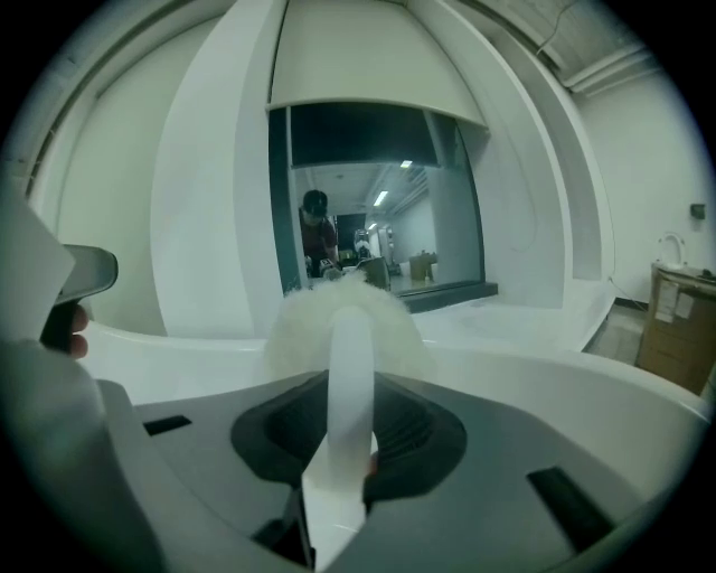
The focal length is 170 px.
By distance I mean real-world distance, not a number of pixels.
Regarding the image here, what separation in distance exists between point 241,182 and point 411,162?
799mm

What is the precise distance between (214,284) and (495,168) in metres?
0.967

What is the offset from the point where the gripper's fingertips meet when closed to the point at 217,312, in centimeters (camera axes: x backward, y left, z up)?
(-12.9, 22.9, 1.6)

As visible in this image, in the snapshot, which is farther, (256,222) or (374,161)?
(374,161)

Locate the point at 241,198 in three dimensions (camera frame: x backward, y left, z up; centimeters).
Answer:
(-22.5, 19.1, 15.1)

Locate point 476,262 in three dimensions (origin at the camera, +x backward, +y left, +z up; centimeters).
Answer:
(-69.5, -55.7, 13.3)

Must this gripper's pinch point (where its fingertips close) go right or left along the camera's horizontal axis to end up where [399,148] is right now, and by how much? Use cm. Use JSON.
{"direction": "right", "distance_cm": 21.2}

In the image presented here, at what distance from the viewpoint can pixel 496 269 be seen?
602mm

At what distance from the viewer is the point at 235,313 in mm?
242

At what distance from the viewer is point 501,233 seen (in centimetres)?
54.3

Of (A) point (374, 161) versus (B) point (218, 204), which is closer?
(B) point (218, 204)

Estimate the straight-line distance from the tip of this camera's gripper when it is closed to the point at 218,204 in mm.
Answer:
315

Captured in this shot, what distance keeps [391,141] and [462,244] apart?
61.8 cm

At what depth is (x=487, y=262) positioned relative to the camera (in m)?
0.643

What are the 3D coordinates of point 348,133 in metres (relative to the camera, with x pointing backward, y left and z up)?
(-0.596, 0.041, 0.704)

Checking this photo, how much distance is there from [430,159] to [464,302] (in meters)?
0.742

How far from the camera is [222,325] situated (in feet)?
0.785

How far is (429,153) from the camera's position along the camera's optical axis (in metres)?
0.701

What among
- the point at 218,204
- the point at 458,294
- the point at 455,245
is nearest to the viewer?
the point at 218,204

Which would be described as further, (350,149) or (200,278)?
(350,149)

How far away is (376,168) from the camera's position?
3219 mm

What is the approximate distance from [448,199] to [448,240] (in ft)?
0.726

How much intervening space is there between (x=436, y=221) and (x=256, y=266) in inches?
39.32

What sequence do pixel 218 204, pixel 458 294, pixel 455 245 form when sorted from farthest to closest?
pixel 455 245, pixel 458 294, pixel 218 204

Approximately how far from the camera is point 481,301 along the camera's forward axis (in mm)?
555

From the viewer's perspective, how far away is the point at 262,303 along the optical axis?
267 mm
